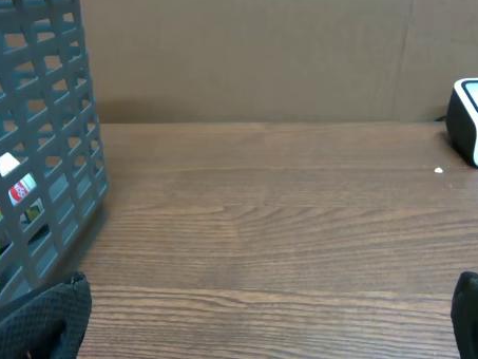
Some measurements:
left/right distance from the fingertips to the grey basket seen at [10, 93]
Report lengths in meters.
left: 0.170
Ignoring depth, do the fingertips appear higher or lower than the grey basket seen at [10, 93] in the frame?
lower
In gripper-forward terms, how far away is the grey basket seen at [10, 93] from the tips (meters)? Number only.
0.153
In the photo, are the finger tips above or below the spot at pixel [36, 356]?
above
